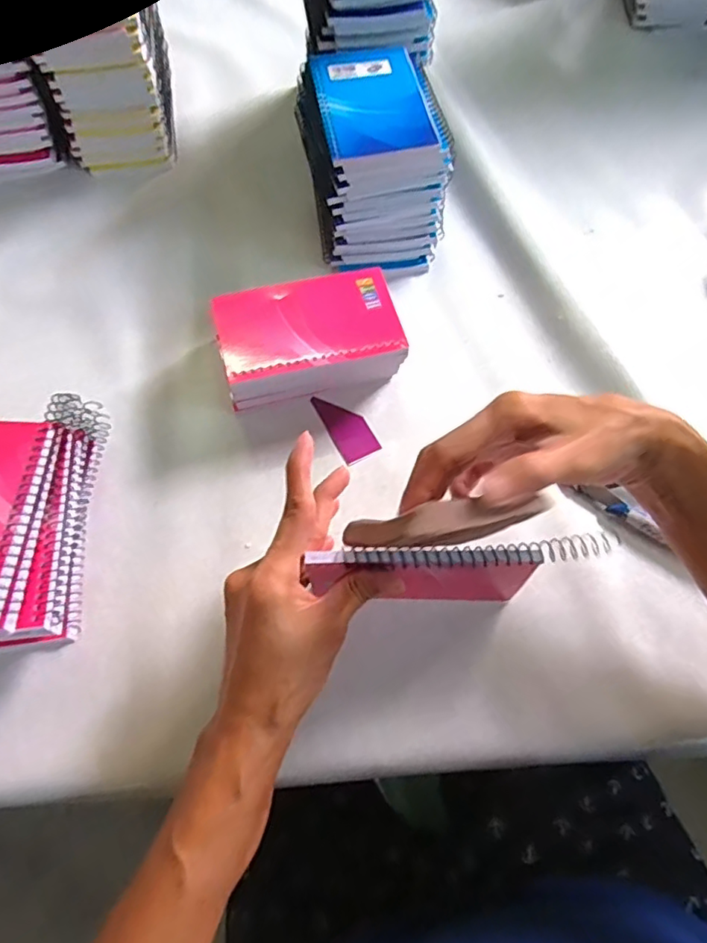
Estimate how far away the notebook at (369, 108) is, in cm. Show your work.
Endpoints: (356, 51), (385, 179)
True size ≈ 10.5 cm
Size in pixels = √((385 − 356)² + (179 − 51)²) = 131 px
Focal length ≈ 570 px
Depth = focal length × true size ÷ size in pixels = 570 × 10.5 ÷ 131 = 45.7 cm
